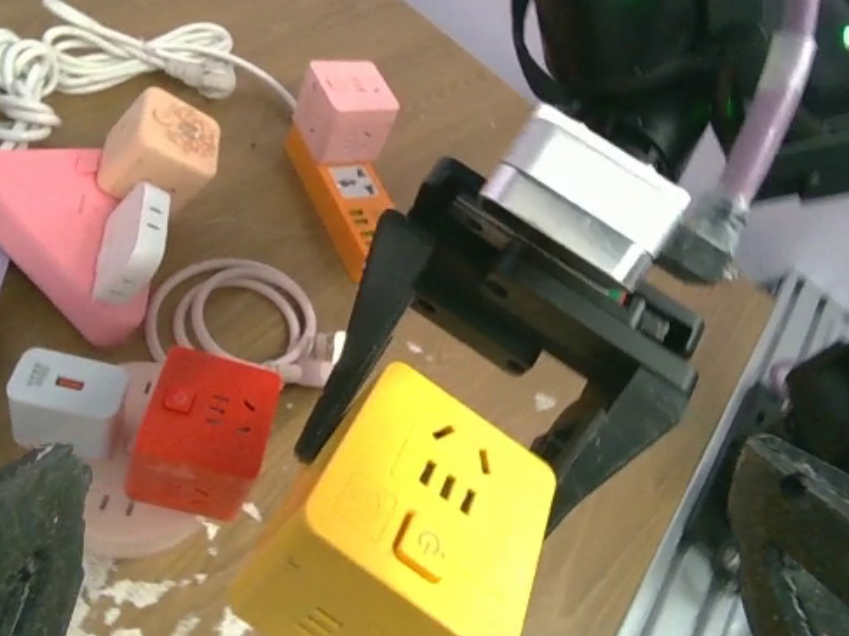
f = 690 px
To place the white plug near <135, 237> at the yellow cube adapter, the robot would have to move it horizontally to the right in the image.
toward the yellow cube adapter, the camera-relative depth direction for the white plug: closer
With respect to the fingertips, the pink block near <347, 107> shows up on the left side of the frame.
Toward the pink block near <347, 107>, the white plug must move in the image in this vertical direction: up.
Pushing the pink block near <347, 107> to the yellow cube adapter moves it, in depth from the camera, closer
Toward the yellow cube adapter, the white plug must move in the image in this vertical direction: down.
